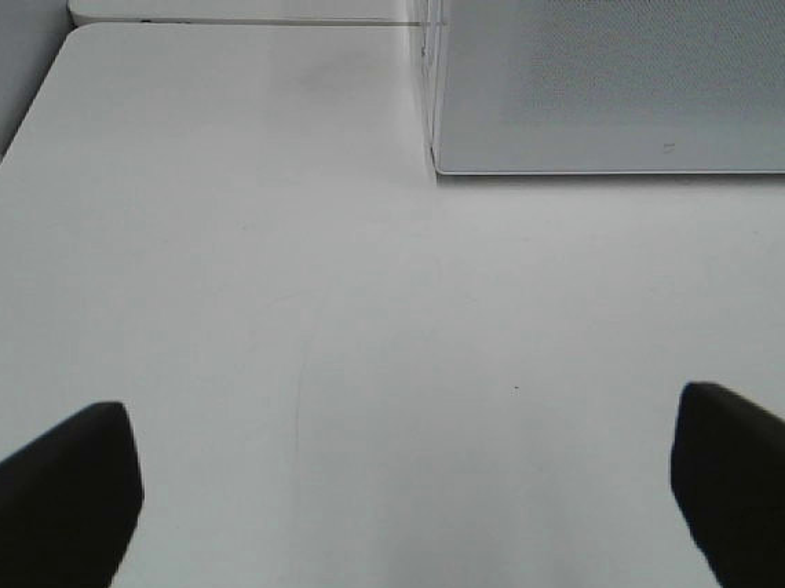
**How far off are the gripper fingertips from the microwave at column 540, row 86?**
Roughly 410 mm

